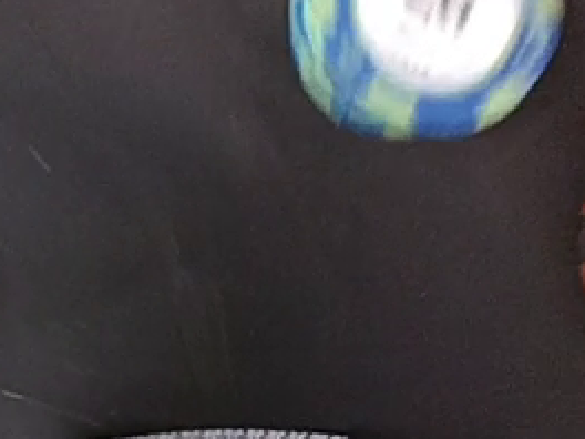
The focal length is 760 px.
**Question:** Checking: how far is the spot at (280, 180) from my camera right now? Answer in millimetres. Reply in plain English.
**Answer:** Somewhere near 142 millimeters.

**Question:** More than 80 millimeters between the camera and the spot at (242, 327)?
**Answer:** yes

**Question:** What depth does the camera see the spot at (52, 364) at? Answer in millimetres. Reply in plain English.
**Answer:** Roughly 140 millimeters.

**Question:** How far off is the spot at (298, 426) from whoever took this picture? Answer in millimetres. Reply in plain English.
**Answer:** About 142 millimeters from the camera.

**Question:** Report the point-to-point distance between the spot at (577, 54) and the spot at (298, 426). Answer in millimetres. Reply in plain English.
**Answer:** ~93 millimeters

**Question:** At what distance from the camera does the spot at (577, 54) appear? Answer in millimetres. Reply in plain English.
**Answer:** 144 millimeters or so.

